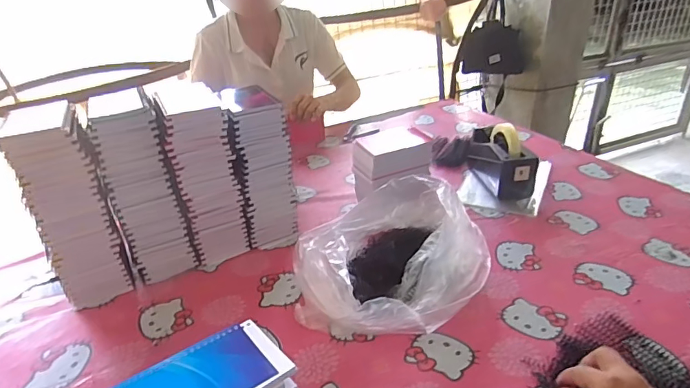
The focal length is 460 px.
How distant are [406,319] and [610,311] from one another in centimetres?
31.7

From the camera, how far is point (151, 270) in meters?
0.768

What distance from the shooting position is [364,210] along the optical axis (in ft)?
2.517

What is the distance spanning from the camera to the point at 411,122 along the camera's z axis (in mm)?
1420

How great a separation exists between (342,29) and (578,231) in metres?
1.443

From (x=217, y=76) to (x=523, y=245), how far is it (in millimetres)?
994

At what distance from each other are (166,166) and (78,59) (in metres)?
1.180

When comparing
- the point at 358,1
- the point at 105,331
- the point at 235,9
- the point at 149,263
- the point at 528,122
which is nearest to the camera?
the point at 105,331

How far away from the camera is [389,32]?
206.8 cm

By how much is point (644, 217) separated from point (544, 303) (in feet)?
1.230

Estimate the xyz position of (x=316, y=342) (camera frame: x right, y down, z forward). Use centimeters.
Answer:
(-4.0, 20.9, 64.7)

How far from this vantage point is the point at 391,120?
141.2 centimetres

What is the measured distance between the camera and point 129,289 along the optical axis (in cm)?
76.0

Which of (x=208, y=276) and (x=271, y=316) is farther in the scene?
(x=208, y=276)

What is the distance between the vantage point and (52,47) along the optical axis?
154.8 cm

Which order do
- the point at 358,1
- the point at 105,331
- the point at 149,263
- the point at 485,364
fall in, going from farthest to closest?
the point at 358,1, the point at 149,263, the point at 105,331, the point at 485,364

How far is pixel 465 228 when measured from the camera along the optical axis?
727 mm

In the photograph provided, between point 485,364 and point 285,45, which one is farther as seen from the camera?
point 285,45

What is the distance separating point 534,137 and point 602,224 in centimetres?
44.7

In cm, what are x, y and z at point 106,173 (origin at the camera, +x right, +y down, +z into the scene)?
(-35.3, -3.0, 68.3)

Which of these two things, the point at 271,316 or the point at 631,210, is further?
the point at 631,210

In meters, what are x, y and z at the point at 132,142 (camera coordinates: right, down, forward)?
(-0.316, -0.077, 0.686)

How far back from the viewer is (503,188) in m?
0.951
